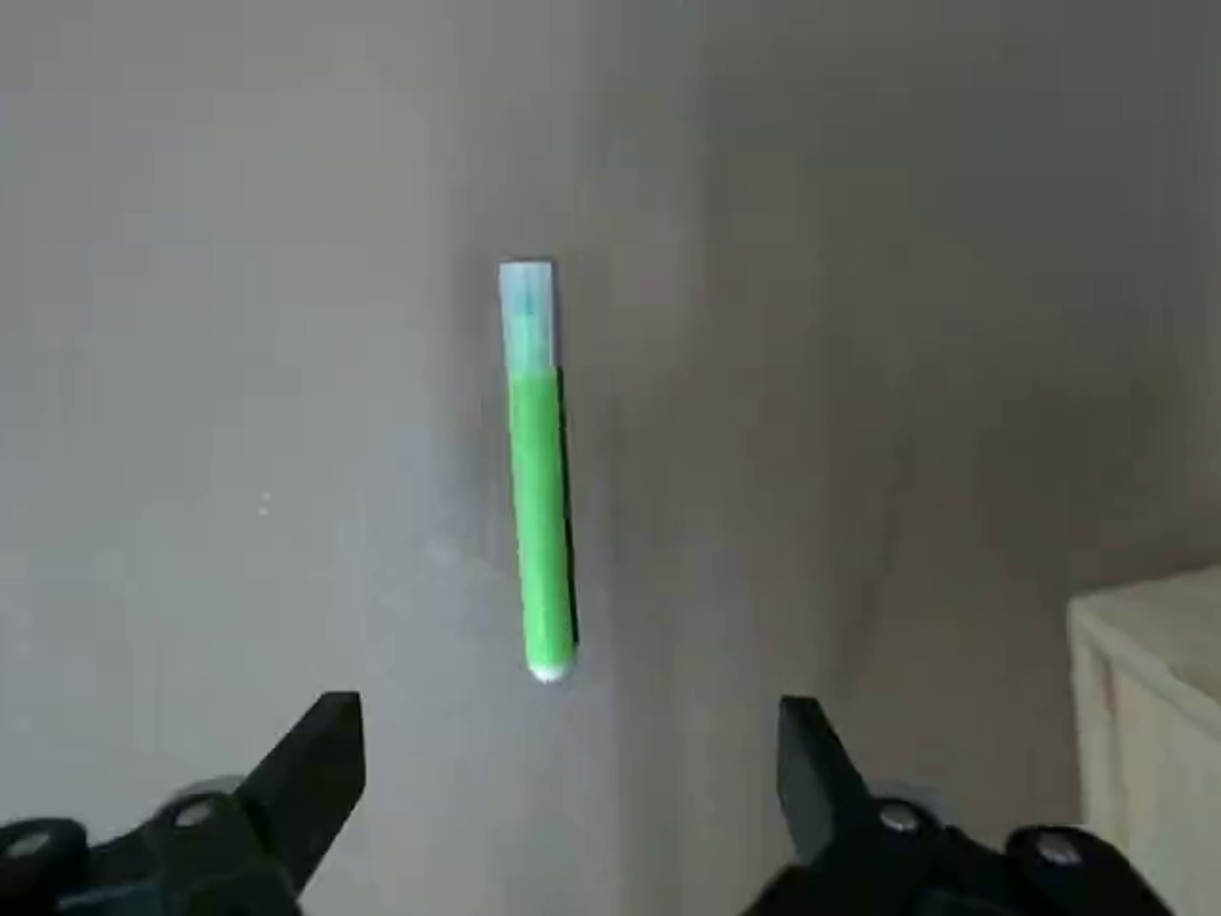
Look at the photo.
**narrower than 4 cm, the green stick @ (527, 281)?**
yep

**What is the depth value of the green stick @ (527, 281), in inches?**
It's 8.4 in away.

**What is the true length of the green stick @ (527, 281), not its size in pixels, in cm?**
I make the green stick @ (527, 281) about 13.1 cm.

